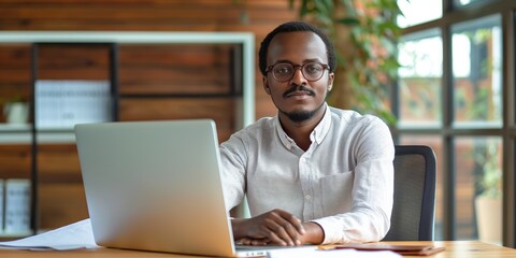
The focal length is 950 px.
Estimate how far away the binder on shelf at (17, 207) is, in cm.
508.6
